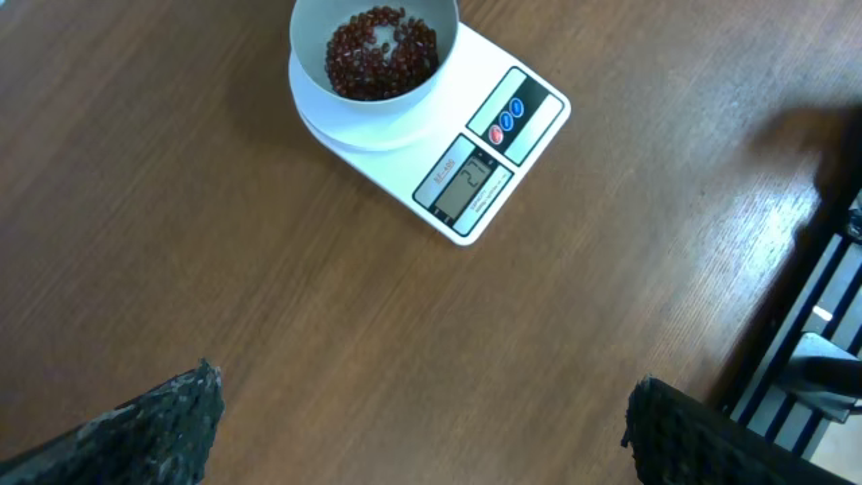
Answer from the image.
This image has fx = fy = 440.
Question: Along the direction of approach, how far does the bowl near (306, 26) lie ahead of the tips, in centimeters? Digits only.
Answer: 29.2

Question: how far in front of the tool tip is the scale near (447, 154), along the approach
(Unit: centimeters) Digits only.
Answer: 28.0

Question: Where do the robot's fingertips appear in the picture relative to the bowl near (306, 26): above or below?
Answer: below

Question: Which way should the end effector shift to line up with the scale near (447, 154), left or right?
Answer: right

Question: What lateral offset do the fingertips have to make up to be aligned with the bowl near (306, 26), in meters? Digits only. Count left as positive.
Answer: +0.094

